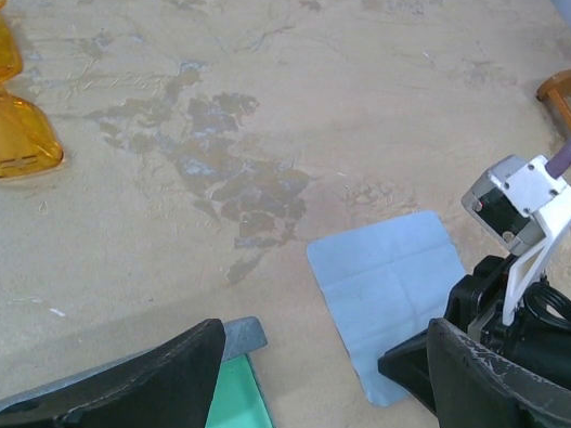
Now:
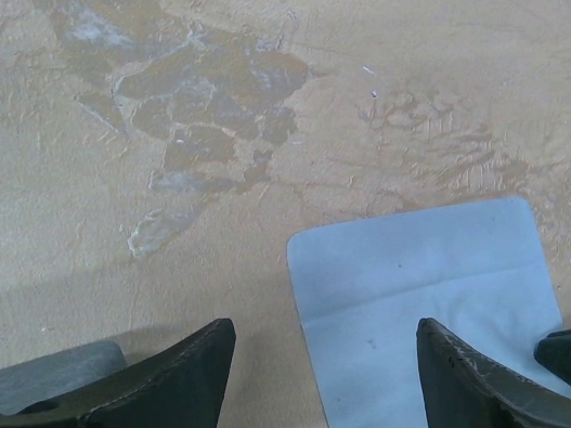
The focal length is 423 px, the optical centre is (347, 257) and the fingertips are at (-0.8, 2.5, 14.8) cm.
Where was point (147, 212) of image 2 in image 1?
[233, 260]
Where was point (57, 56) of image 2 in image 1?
[180, 183]
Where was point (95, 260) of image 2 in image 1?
[210, 286]
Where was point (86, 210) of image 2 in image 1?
[202, 261]
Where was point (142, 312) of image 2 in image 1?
[235, 312]
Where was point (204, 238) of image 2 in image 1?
[264, 271]
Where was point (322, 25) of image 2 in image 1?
[313, 153]
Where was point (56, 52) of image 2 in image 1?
[179, 181]
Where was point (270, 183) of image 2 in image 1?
[296, 240]
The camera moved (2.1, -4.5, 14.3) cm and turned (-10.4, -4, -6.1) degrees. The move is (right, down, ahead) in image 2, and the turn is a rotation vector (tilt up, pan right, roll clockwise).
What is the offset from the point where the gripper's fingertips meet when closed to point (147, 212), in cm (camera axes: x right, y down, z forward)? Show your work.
Same point in image 1: (233, 260)
Lens distortion: small
With the camera's turn undone = (233, 260) rotated by (10.4, 4, 6.1) degrees = (267, 172)
Parallax in x = 267 - 147 = 120 px
Pixels from centre = 267 - 347 = -80 px
Depth = (focal length * move right - pixels from centre * move ahead) / parallax = (423 * 2.1 - (-80) * 14.3) / 120 = (888.3 - (-1144)) / 120 = 2032.3 / 120 = 16.9 cm
Right of the camera = (x - centre x) * depth / focal length = (147 - 347) * 16.9 / 423 = -8.0 cm
Down from the camera = (y - centre y) * depth / focal length = (212 - 257) * 16.9 / 423 = -1.8 cm
From the fingertips = (right, down, depth) - fingertips = (-8.0, -1.8, 16.9) - (-0.8, 2.5, 14.8) = (-7.2, -4.3, 2.1) cm
Between the fingers? no
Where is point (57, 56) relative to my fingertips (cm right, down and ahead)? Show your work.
Same point in image 1: (180, 183)
Lens distortion: small
With the camera's turn undone = (180, 183) rotated by (10.4, 4, 6.1) degrees = (219, 87)
Parallax in x = 219 - 57 = 162 px
Pixels from centre = 219 - 347 = -128 px
Depth = (focal length * move right - pixels from centre * move ahead) / parallax = (423 * 2.1 - (-128) * 14.3) / 162 = (888.3 - (-1830.4)) / 162 = 2718.7 / 162 = 16.8 cm
Right of the camera ~ -11.7 cm
Down from the camera ~ -8.1 cm
From the fingertips = (right, down, depth) - fingertips = (-11.7, -8.1, 16.8) - (-0.8, 2.5, 14.8) = (-10.9, -10.6, 2.0) cm
Between the fingers? no
